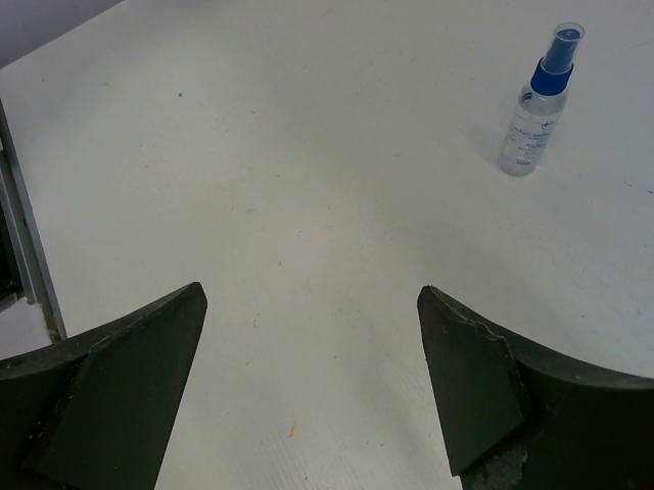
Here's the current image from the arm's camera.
### How much depth separates point (x=15, y=366) from point (x=455, y=118)?
(a) 662 mm (b) 316 mm (c) 151 mm (d) 1385 mm
(b) 316 mm

### How far back from point (x=73, y=397) is the blue-capped spray bottle seen at (x=539, y=101) along the optical axis?
(a) 205 mm (b) 135 mm
(a) 205 mm

### What's the depth of point (x=317, y=454) in this frame?
(a) 1856 mm (b) 995 mm (c) 534 mm (d) 286 mm
(d) 286 mm

### From where this photo was taken, how far away is point (x=136, y=125)?
(a) 468 mm (b) 155 mm (c) 269 mm
(a) 468 mm

